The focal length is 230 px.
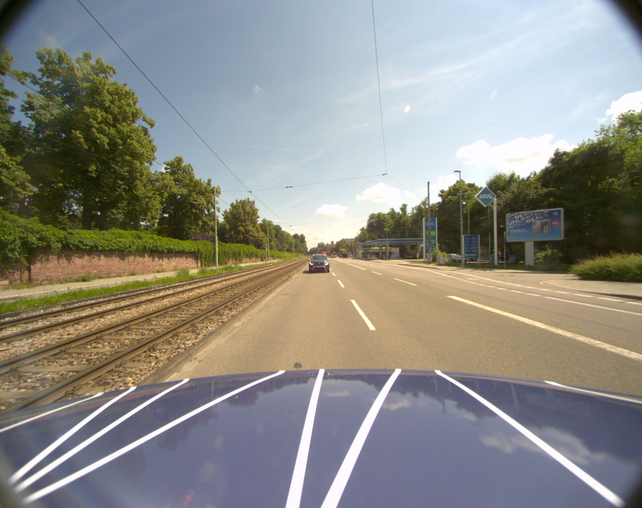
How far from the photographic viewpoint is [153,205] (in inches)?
834

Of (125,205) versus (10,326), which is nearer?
(10,326)

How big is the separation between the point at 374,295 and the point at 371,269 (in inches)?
560

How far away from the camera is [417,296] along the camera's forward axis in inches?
334

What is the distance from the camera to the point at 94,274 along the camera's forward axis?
13.9 meters

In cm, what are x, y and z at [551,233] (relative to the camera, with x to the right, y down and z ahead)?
(2084, -205, 2045)

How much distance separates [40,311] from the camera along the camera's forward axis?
689 cm

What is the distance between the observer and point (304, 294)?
30.7ft

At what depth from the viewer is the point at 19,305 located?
6796 millimetres

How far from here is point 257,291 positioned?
11.0 metres

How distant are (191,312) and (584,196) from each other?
31.3 m

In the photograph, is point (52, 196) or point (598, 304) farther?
point (52, 196)

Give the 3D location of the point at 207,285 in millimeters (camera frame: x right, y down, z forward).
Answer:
(-6959, 1766, 13655)

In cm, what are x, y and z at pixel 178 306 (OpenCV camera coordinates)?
(-503, 175, 786)

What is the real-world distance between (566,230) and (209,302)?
112ft

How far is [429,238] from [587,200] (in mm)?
16010

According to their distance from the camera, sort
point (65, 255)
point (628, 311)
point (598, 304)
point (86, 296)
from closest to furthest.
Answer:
1. point (628, 311)
2. point (598, 304)
3. point (86, 296)
4. point (65, 255)

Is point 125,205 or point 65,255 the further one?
point 125,205

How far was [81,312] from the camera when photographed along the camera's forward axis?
7.22 meters

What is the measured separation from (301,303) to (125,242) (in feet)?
51.2

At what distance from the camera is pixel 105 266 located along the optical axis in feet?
48.3

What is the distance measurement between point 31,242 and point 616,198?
3884 cm

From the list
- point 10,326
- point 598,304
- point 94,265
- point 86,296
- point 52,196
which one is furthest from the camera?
point 52,196
